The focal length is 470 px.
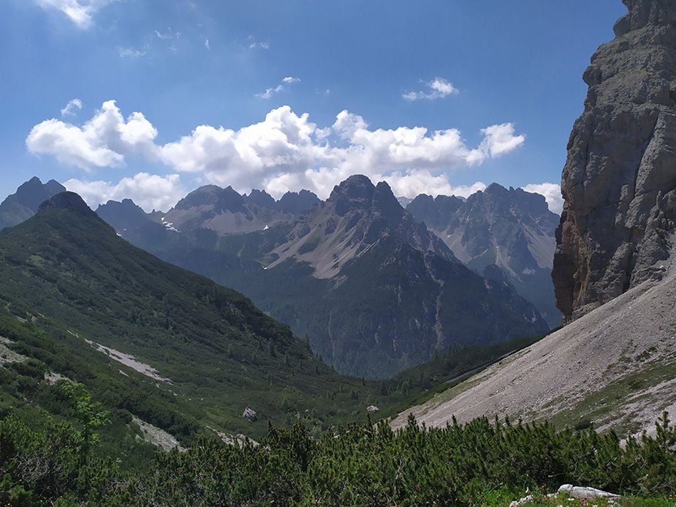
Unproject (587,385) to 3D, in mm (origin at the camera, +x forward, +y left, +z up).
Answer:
(47656, -25219, -13359)

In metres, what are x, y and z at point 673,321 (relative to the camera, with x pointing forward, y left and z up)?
(50.72, -35.99, -7.27)

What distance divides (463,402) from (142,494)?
5119cm

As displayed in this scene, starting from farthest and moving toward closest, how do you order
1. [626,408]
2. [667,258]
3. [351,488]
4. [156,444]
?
[667,258] > [156,444] > [626,408] > [351,488]

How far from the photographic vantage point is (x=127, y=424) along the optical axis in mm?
64688

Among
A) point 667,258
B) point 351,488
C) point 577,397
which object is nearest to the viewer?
point 351,488

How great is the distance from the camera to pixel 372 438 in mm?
26891

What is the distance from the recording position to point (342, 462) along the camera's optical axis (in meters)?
21.9

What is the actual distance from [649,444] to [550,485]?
3.95 m

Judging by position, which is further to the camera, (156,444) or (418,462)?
(156,444)

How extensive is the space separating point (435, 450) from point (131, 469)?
33.7m

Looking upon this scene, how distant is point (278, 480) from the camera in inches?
915

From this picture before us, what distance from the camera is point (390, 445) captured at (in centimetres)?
2472

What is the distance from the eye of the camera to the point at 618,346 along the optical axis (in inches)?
2030

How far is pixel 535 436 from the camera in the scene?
771 inches

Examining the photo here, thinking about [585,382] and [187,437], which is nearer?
[585,382]

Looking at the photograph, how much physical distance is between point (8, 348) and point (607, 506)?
7559cm

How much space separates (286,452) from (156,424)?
188 ft

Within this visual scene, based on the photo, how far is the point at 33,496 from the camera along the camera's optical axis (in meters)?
23.1

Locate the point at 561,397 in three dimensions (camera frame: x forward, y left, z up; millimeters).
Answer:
(48188, -22805, -14653)

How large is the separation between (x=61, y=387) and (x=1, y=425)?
112ft

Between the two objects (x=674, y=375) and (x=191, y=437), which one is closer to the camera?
(x=674, y=375)

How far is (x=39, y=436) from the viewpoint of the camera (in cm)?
2758
